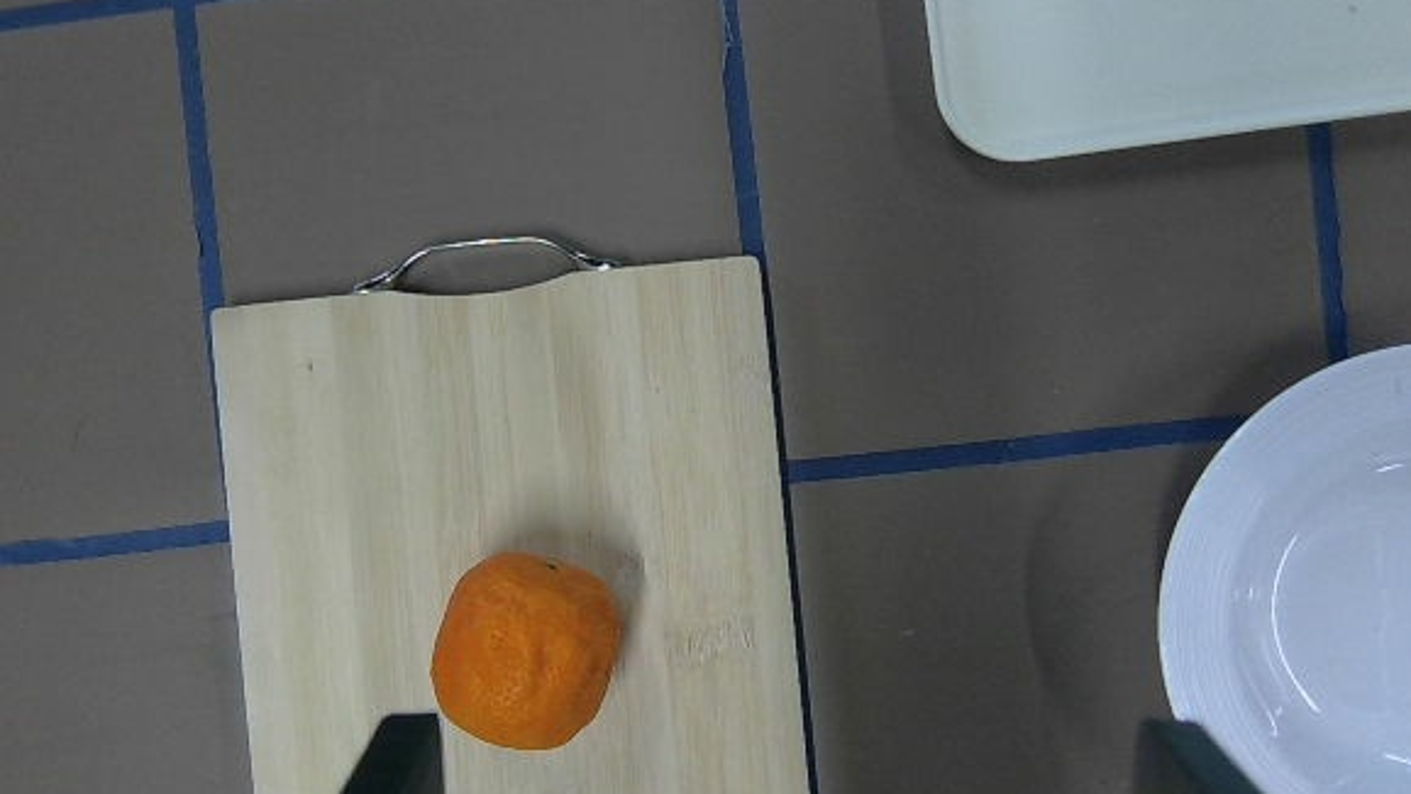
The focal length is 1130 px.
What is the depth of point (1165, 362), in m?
0.479
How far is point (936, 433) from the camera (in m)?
0.485
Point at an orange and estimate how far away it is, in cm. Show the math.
Pixel: (523, 653)
Opposite edges: (495, 746), (556, 563)
Size in pixels = √((556 − 495)² + (746 − 563)²) = 193 px
Actual size ≈ 7.3 cm
Depth = focal length × actual size ÷ size in pixels = 1130 × 7.3 ÷ 193 = 42.7 cm
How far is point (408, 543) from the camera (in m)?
0.493
